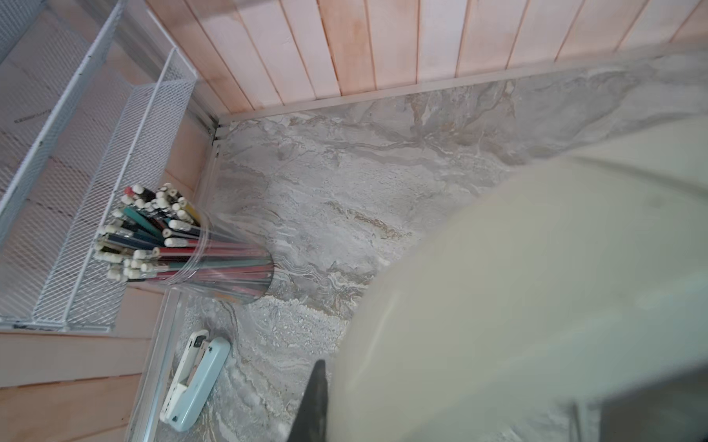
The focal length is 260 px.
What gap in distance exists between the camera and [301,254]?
38.1 cm

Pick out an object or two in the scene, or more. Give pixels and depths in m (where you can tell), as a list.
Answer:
- wire rack [72, 184]
- stapler [195, 383]: 0.314 m

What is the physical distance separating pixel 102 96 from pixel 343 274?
40.9 cm

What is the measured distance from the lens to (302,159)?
1.450 ft

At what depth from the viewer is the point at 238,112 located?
0.537m

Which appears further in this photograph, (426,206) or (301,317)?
(426,206)

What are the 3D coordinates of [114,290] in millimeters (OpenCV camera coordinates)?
(-233, 63, 242)

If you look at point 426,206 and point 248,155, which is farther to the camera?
point 248,155

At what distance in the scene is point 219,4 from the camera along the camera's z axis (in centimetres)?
36.8

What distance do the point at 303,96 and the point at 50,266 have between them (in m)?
0.432

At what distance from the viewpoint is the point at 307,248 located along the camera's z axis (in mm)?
382

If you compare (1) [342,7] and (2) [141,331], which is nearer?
(1) [342,7]

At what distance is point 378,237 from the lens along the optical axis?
368 mm

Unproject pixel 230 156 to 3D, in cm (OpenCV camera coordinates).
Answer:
(-23.1, -11.3, 47.9)

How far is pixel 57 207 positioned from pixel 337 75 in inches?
17.07

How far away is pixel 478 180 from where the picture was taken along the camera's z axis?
1.213 ft

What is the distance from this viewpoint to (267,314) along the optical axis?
14.11 inches

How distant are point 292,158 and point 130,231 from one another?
26.1 centimetres
